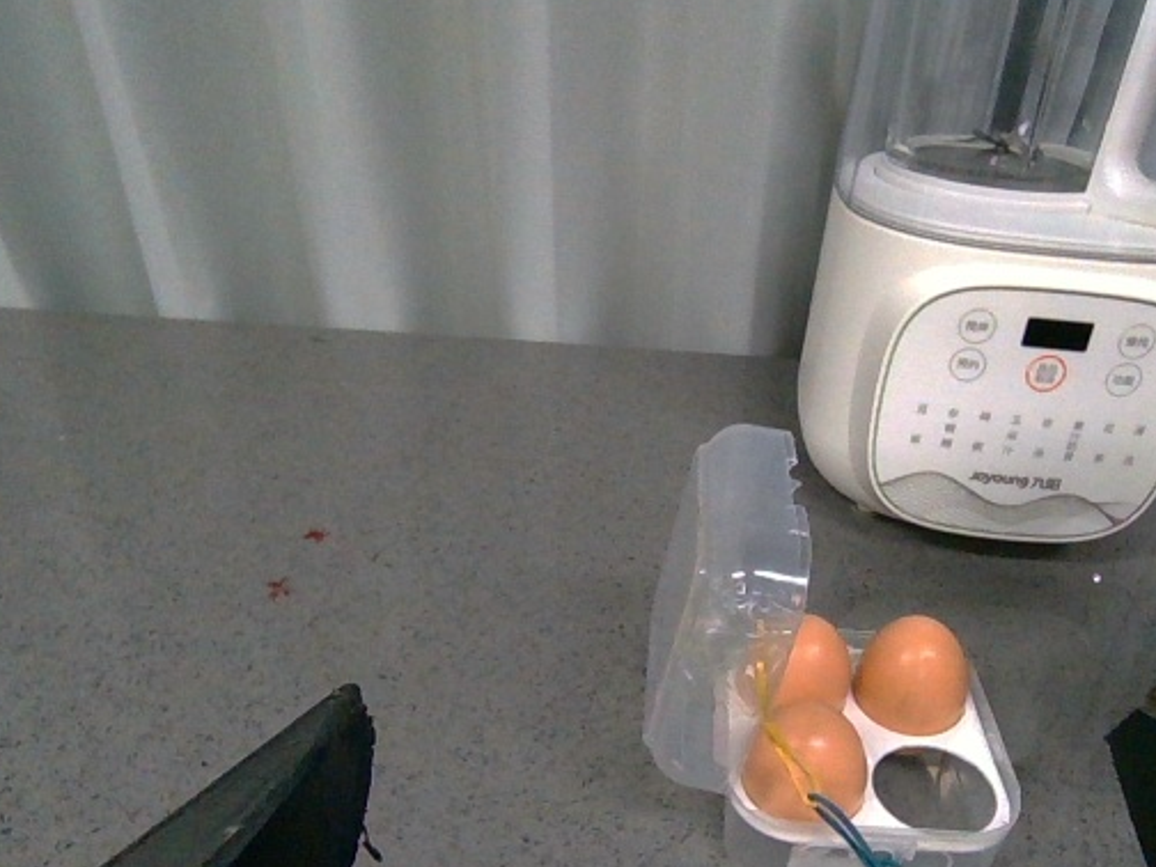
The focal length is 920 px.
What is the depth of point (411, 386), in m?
0.656
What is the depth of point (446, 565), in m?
0.461
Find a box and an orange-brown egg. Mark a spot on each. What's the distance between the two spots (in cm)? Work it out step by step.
Box: pixel (941, 810), depth ≈ 31.1 cm
Orange-brown egg: pixel (909, 691), depth ≈ 32.6 cm
Difference across the image ≈ 3.9 cm
Depth difference = 32.6 − 31.1 = 1.5 cm
Straight-line distance = √(difference across the image² + depth difference²) = √(3.9² + 1.5²) = 4.2 cm
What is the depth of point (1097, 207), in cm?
44.2
